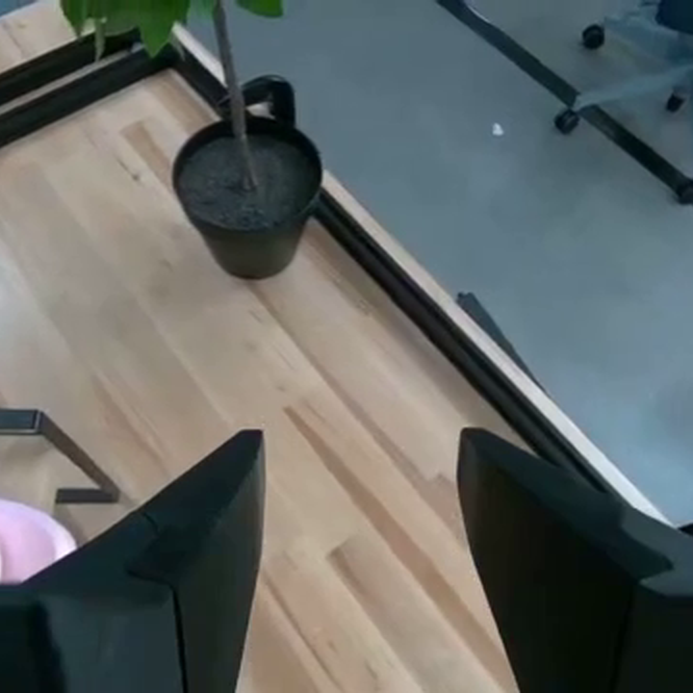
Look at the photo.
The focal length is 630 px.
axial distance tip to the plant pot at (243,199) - 421 millimetres.
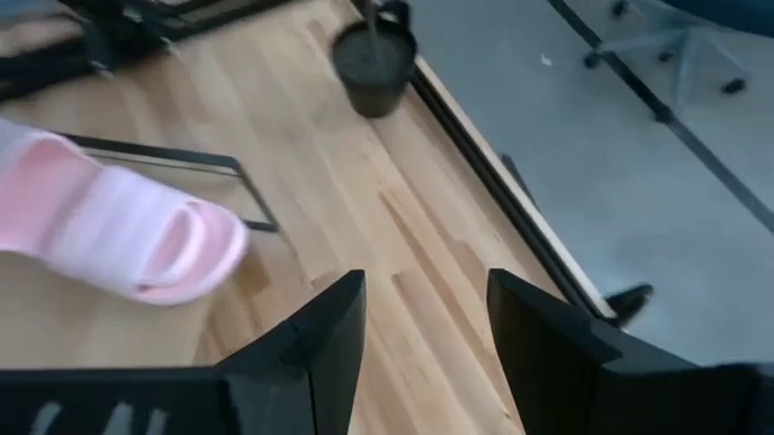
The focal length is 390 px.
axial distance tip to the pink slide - 187 millimetres.
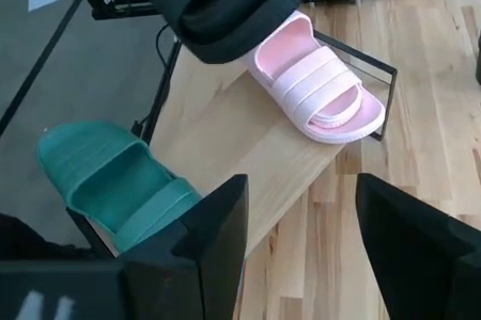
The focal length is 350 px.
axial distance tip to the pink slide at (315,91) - 325 millimetres.
